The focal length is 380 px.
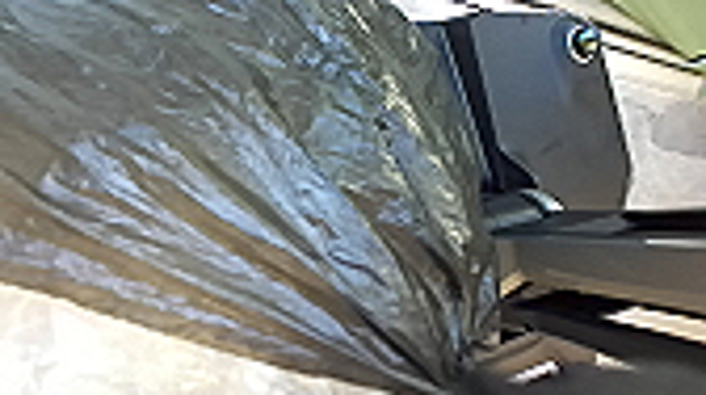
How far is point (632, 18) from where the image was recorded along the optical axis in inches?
42.69

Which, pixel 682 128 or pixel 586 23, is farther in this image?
pixel 682 128

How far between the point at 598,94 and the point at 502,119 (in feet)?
0.587

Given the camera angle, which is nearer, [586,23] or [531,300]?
[531,300]

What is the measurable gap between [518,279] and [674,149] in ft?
4.081

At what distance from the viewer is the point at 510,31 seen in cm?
52.3

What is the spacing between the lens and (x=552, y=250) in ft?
0.883

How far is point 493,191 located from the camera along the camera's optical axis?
0.501m

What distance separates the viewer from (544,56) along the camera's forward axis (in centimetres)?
53.4

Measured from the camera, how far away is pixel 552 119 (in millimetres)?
528

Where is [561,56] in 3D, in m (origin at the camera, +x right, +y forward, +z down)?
(0.296, 0.541, -0.200)

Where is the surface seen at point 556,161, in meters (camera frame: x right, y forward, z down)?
(0.279, 0.521, -0.049)

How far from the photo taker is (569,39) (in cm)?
54.1

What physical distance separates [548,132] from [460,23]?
19.2 centimetres

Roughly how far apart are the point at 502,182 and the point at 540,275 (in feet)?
0.796

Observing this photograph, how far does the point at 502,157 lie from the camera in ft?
1.631
